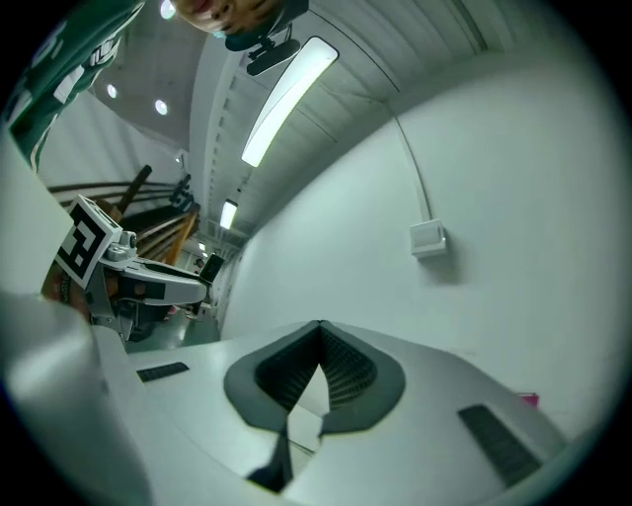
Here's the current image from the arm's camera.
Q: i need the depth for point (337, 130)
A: 1.11 meters
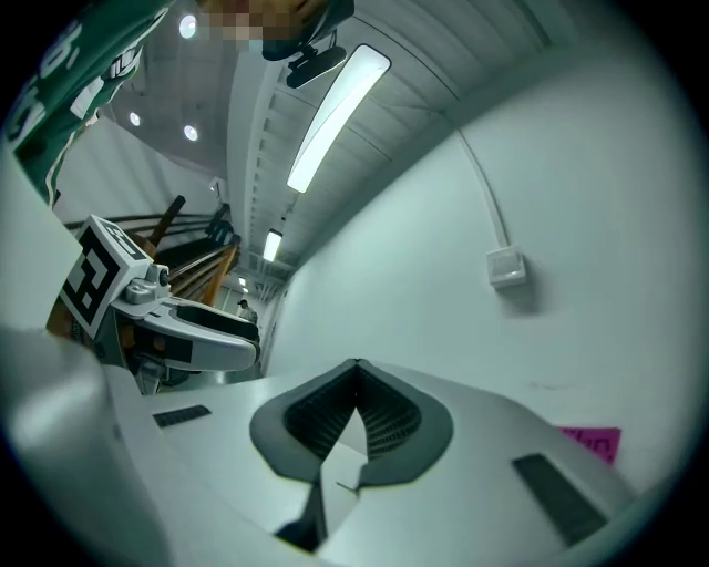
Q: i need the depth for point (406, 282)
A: 0.62 meters
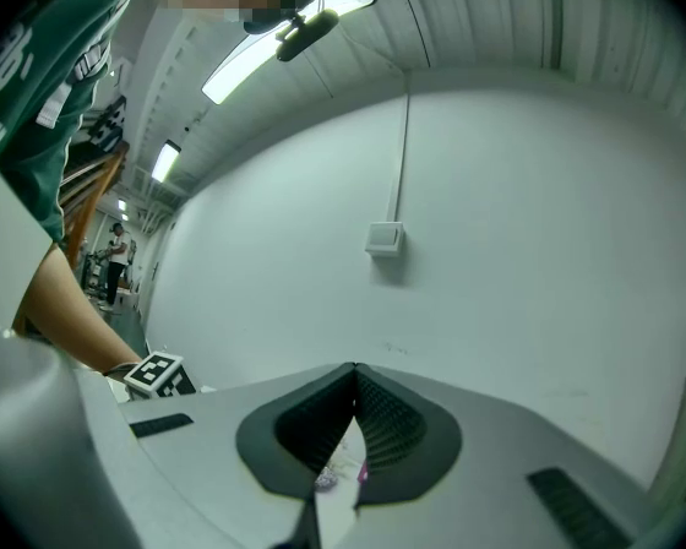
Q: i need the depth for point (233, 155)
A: 1.65 meters
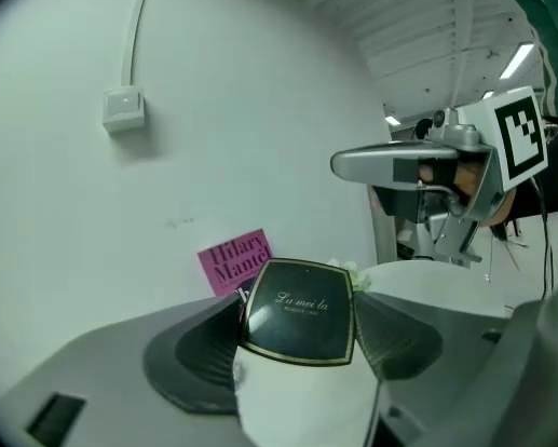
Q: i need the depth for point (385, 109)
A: 2.90 meters
